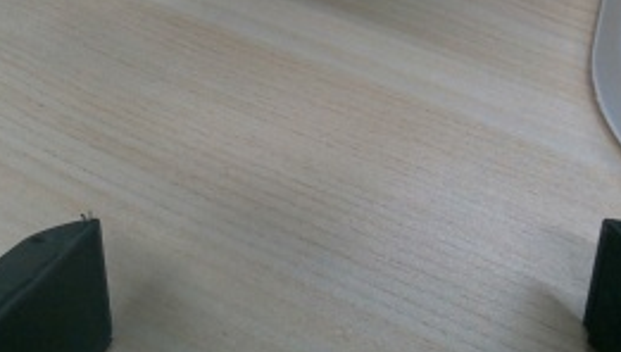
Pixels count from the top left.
What's the camera's distance to the spot at pixel (339, 122), in m? Format: JSON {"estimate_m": 0.122}
Figure out whether the spot at pixel (550, 288) or the spot at pixel (36, 98) is nearer the camera. Format: JSON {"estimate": "spot at pixel (550, 288)"}
What's the camera depth reading for the spot at pixel (548, 3), in m? Format: JSON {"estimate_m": 0.143}
Depth to the spot at pixel (74, 177), please. Use m. Format: JSON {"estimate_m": 0.113}
How far does the spot at pixel (481, 279) lie from the point of view of this shot, in m? Format: JSON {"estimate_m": 0.103}
What's the camera's distance to the spot at pixel (239, 58), in m? Format: JSON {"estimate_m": 0.131}
